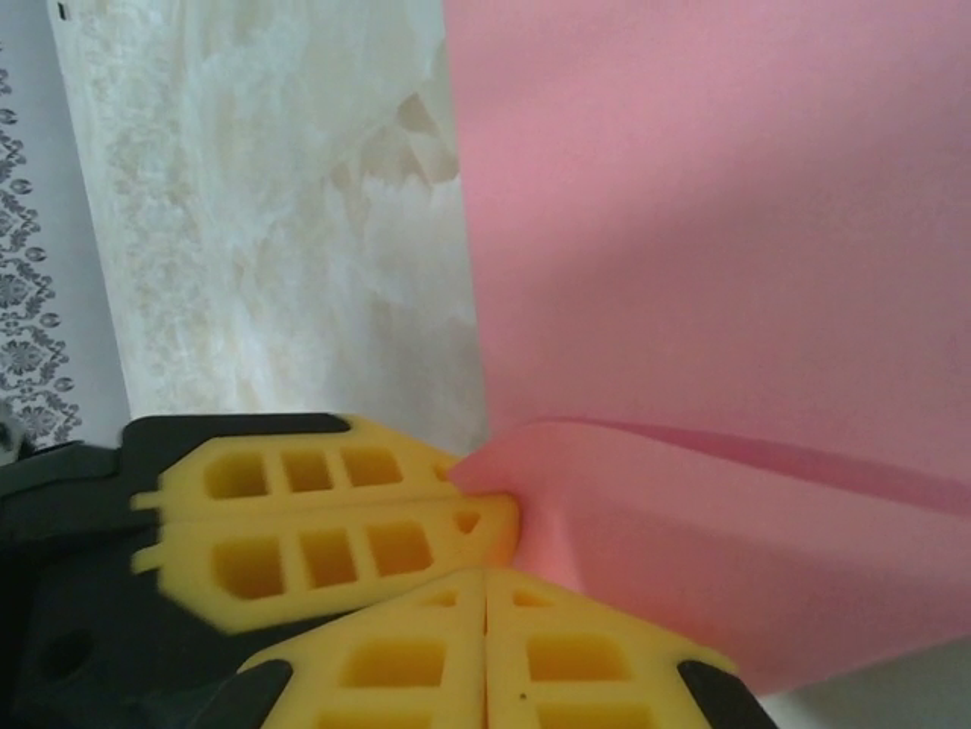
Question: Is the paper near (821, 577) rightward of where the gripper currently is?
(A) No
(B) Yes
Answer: B

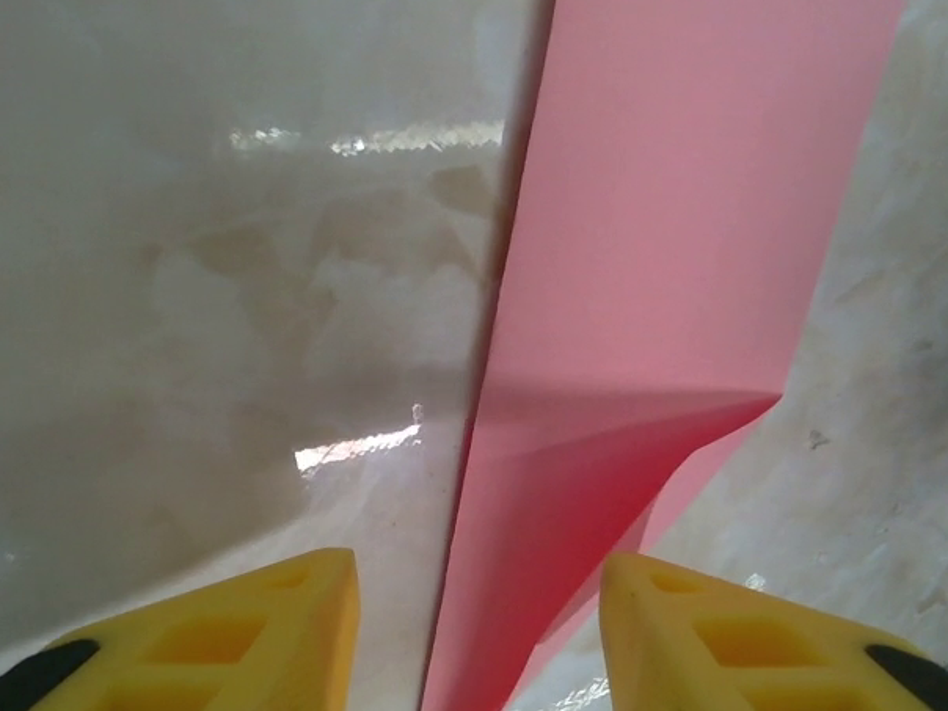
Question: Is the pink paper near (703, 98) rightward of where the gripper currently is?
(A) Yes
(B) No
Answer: A

